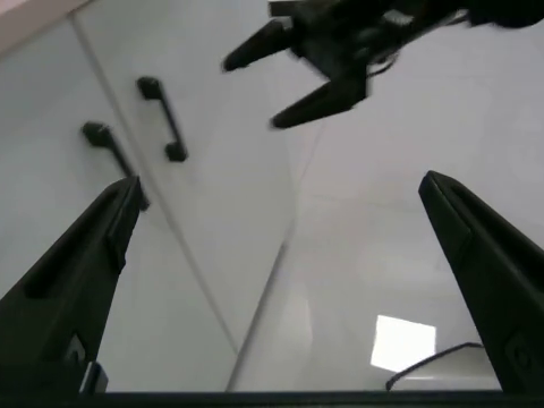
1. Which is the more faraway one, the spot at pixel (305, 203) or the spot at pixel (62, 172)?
the spot at pixel (305, 203)
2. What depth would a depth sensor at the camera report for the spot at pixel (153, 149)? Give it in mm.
roughly 432 millimeters
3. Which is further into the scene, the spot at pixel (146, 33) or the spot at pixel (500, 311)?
the spot at pixel (146, 33)
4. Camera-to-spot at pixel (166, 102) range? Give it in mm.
roughly 412 millimeters
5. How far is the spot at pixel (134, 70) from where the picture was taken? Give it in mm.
roughly 389 millimeters
